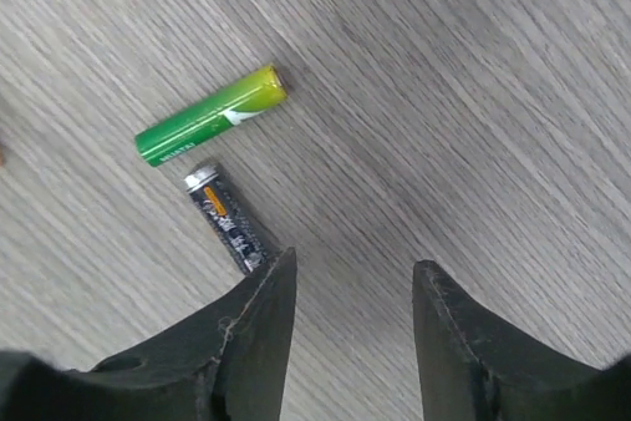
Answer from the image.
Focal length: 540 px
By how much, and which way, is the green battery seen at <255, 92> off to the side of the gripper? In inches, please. 1.0 left
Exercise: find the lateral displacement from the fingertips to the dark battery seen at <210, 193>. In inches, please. 1.6 left
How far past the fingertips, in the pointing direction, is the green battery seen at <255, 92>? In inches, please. 1.2
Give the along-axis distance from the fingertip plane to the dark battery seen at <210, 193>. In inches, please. 0.7
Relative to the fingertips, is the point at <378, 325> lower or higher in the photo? lower
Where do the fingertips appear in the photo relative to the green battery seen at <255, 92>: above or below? below
